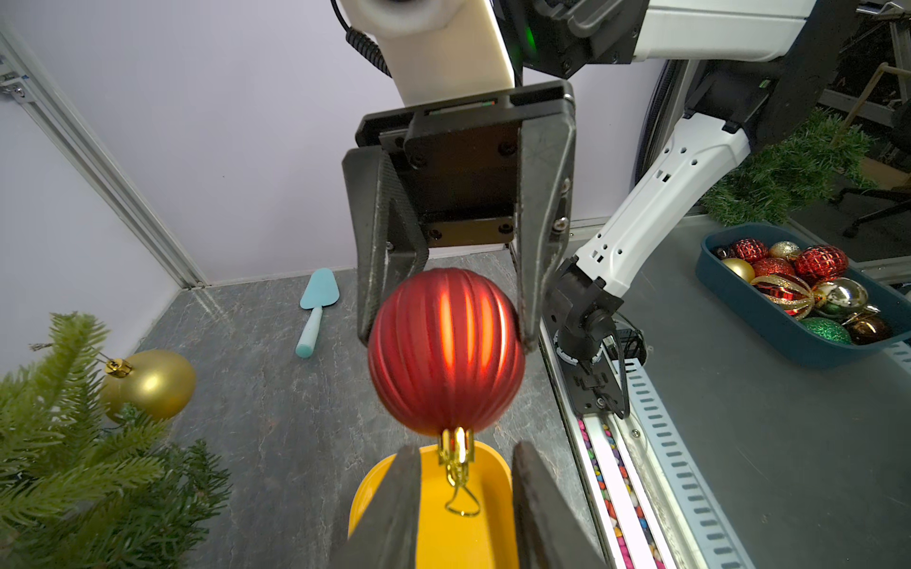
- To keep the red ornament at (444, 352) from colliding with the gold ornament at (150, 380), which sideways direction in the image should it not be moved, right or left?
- Left
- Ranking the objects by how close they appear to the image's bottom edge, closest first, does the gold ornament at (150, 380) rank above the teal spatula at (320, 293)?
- Yes
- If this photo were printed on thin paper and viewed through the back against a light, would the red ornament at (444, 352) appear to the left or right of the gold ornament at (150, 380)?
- Left
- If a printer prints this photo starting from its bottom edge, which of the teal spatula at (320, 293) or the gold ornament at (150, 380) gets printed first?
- The gold ornament
